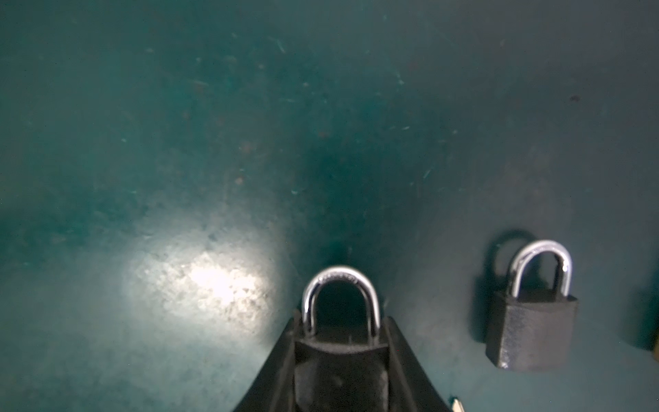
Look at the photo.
Q1. Estimate the distance from the camera to the black padlock located at <340, 378>.
A1. Roughly 2.9 inches

Q2. Estimate the distance from the camera to the spot at <320, 64>.
A2. Roughly 3.3 inches

Q3. Estimate the distance from the camera to the spot at <281, 79>.
A3. Roughly 3.2 inches

